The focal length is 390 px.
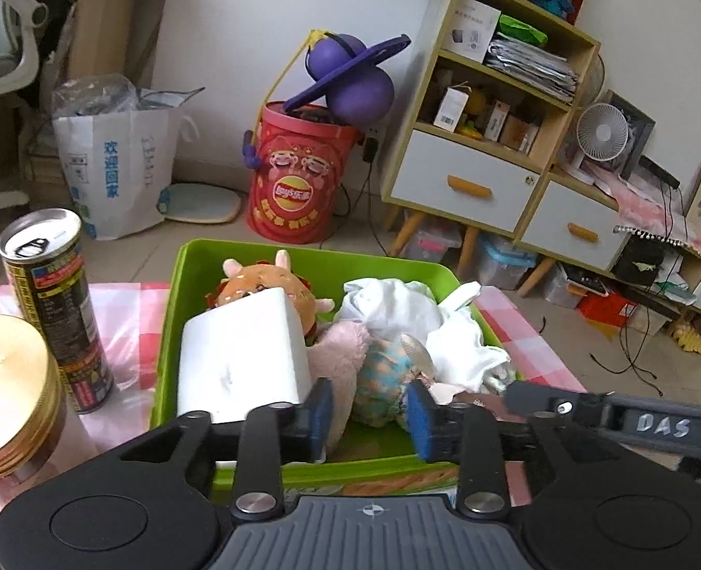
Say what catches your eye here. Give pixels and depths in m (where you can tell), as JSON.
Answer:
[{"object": "green bin", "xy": [202, 260], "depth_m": 0.298}, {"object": "white foam block", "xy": [242, 358], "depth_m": 0.189}, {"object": "teal dress", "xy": [382, 380], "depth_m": 0.253}, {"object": "paper bag", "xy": [115, 168], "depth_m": 0.775}, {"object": "gold-lidded jar", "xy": [3, 389]}, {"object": "tall black can", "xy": [54, 307], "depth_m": 0.164}]

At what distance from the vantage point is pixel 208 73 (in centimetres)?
98.8

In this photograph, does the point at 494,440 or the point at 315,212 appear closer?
the point at 494,440

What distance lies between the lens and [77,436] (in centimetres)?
14.3

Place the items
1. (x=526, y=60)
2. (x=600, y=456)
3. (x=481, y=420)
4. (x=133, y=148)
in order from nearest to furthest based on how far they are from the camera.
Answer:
(x=600, y=456) < (x=481, y=420) < (x=526, y=60) < (x=133, y=148)

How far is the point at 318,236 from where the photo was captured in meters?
1.076

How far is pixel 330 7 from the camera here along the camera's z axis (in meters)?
0.878

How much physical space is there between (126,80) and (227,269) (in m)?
0.827

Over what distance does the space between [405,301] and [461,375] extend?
0.082 meters

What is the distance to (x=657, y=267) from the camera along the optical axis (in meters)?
0.991

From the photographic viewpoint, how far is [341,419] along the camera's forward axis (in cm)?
22.5

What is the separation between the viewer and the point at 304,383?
180mm

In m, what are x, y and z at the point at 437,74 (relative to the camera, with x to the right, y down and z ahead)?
(0.210, -0.532, 0.855)

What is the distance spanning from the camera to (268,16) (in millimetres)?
893

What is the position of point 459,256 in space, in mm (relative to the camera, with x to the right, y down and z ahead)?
(333, -88, 1149)

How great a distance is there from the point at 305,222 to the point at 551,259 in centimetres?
73.1

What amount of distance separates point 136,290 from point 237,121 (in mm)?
926

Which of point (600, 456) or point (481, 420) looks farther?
point (481, 420)
